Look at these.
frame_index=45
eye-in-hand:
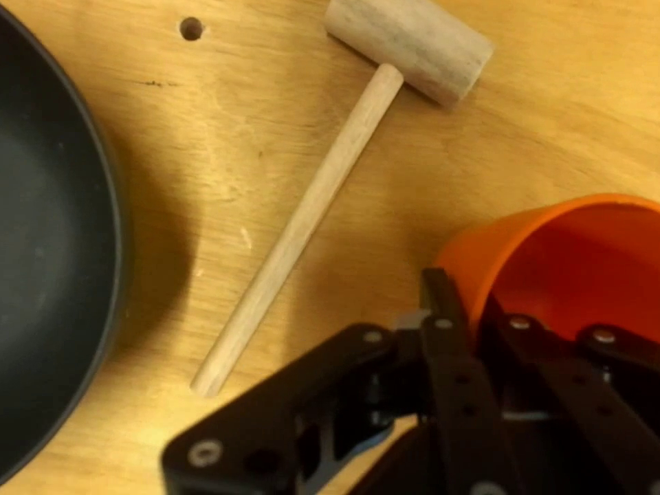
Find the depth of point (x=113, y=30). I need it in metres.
0.216 m
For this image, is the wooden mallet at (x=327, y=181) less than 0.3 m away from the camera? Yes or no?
yes
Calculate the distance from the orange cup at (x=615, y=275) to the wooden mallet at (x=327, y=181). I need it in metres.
0.115 m
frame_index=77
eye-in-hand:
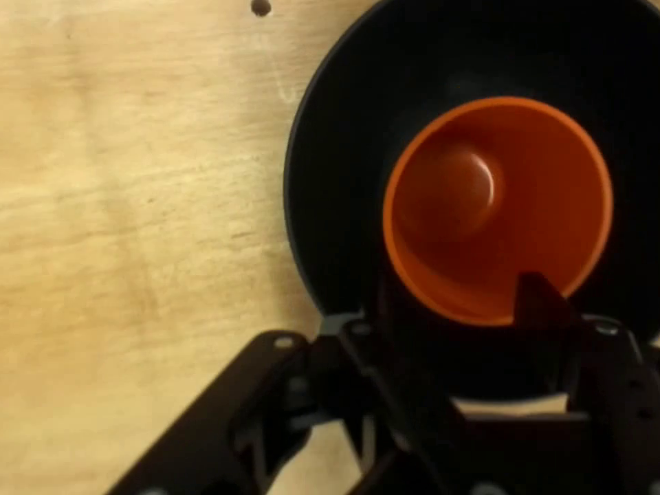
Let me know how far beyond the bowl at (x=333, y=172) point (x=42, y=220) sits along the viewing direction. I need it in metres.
0.044 m
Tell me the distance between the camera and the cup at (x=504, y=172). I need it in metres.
0.237 m
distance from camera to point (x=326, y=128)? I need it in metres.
0.212 m
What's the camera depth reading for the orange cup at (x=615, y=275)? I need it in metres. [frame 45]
0.179 m
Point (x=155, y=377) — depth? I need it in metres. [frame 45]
0.223 m
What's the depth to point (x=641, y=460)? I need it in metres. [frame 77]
0.071 m
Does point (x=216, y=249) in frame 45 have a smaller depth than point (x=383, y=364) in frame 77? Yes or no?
no
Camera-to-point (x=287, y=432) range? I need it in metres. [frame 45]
0.091 m
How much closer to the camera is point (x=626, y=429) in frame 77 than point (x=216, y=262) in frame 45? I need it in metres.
0.142 m
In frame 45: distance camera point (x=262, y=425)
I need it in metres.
0.092 m
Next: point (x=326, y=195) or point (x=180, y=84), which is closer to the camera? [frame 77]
point (x=326, y=195)
